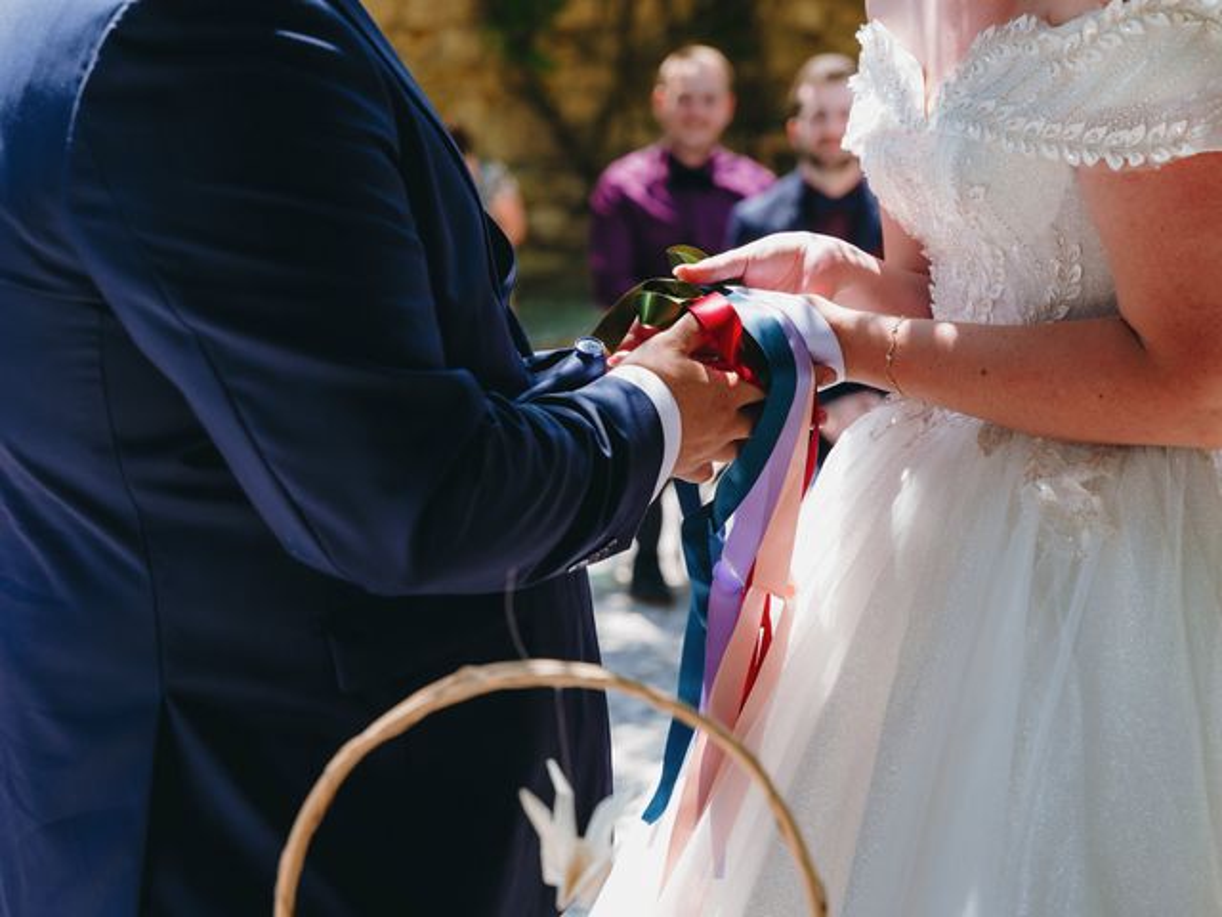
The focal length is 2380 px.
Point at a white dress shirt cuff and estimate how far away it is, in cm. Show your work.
Location: (663, 415)
Endpoints: (642, 367), (669, 478)
Size in the image = √((669 - 642)² + (478 - 367)²) = 114 px
Real size ≈ 11.1 cm
Distance from the camera = focal length · real size / size in the image = 2380 · 11.1 / 114 = 231.7 cm
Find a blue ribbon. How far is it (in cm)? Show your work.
Location: (715, 533)
Endpoints: (646, 820), (776, 316)
Size in the image = √((776 - 646)² + (820 - 316)²) = 520 px
Real size ≈ 55.5 cm
Distance from the camera = focal length · real size / size in the image = 2380 · 55.5 / 520 = 254.0 cm
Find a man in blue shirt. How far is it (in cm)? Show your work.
Location: (818, 199)
Endpoints: (814, 58), (829, 447)
Size in the image = √((829 - 814)² + (447 - 58)²) = 389 px
Real size ≈ 81.7 cm
Distance from the camera = focal length · real size / size in the image = 2380 · 81.7 / 389 = 499.9 cm
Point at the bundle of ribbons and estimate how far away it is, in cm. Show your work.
Location: (737, 516)
Endpoints: (715, 831), (749, 293)
Size in the image = √((749 - 715)² + (831 - 293)²) = 539 px
Real size ≈ 57.7 cm
Distance from the camera = focal length · real size / size in the image = 2380 · 57.7 / 539 = 254.8 cm
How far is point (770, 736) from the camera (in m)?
2.567
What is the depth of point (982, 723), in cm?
247.7
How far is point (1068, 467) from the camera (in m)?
2.529
